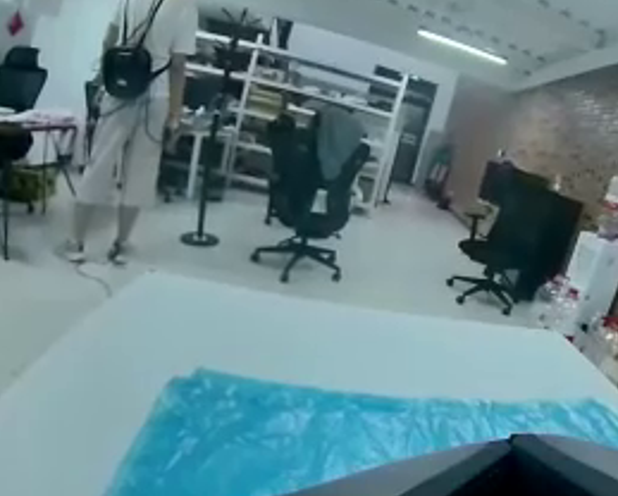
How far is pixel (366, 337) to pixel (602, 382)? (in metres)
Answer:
About 0.40 metres
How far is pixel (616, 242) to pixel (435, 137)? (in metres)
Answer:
About 3.77 metres
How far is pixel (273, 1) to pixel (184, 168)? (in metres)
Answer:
About 2.43 metres
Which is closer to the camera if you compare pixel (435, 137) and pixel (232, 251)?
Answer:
Pixel (232, 251)
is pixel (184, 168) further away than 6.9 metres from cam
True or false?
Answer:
False
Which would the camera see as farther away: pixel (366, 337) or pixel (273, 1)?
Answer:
Pixel (273, 1)
